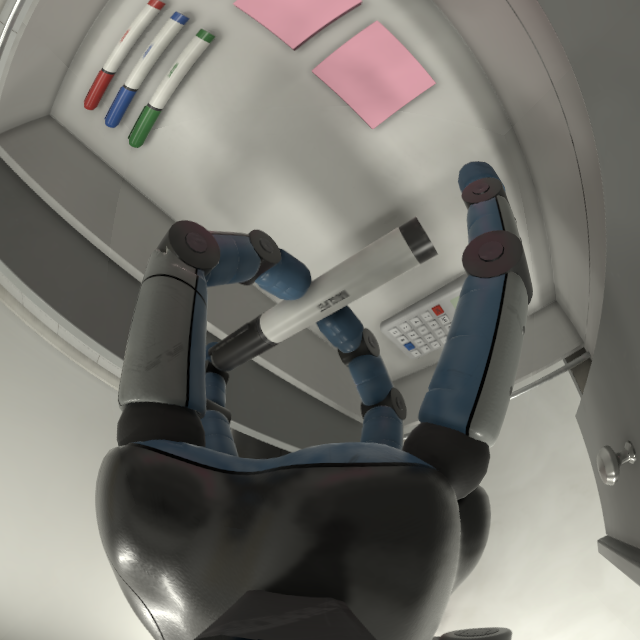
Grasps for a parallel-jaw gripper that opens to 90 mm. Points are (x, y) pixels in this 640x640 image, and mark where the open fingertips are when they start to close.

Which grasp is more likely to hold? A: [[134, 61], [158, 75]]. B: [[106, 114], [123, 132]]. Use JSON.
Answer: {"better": "A", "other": "off_balance"}

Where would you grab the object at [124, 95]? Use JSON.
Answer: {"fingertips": [[133, 63], [156, 78]]}

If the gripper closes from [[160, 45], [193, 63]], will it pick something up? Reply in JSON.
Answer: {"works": false, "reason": "finger_hits_object"}

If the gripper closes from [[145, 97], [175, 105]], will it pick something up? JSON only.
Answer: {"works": true}

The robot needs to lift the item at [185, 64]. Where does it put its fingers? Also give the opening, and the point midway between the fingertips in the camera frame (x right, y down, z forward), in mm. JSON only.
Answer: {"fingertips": [[157, 82], [182, 98]], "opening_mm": 37, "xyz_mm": [-142, -216, 164]}

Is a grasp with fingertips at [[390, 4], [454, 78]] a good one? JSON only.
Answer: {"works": false, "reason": "misses"}

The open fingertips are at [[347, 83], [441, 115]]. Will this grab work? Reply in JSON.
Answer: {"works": false, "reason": "finger_hits_object"}

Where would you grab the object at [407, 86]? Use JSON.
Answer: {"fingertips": [[337, 40], [407, 110]]}

